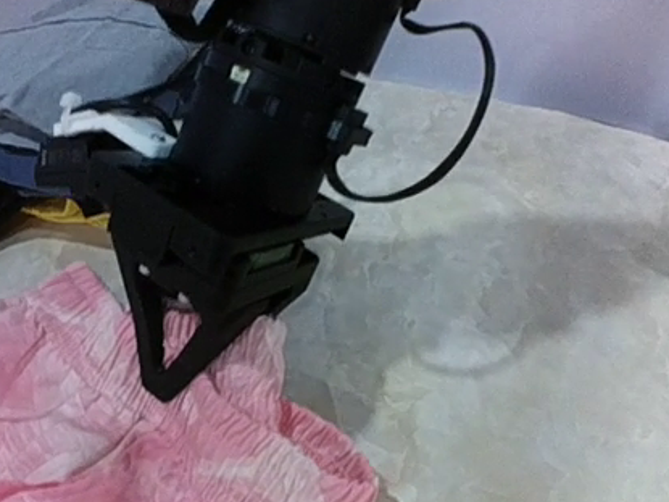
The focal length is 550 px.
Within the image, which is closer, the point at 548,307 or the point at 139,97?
the point at 548,307

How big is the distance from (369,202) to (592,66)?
27.1 centimetres

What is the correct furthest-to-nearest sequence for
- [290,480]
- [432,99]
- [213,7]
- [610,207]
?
[432,99]
[610,207]
[290,480]
[213,7]

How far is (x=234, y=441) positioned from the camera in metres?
0.208

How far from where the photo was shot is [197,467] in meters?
0.214

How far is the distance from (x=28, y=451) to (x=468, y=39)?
1.548 feet

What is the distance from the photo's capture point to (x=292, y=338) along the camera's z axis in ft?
0.985

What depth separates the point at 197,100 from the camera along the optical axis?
17.9 centimetres

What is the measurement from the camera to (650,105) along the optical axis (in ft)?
1.503

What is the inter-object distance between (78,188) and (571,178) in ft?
1.087

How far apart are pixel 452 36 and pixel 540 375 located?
33.7 cm

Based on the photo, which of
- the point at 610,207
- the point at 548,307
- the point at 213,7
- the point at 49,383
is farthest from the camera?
the point at 610,207

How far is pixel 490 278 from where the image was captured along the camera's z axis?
0.320 m

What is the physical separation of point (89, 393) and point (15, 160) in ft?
0.591

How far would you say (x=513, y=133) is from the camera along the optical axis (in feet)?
1.389

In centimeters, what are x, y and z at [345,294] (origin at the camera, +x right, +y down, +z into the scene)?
(0.7, 2.5, 32.0)

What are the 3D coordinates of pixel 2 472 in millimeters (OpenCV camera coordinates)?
(-162, 106, 218)

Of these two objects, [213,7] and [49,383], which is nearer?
[213,7]

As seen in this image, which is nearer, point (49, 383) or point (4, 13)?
point (49, 383)

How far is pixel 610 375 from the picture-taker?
0.874 ft

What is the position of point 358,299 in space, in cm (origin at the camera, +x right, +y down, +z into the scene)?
(1.4, 2.8, 31.6)

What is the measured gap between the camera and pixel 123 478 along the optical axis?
0.222 metres

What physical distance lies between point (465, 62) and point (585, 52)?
0.377 ft
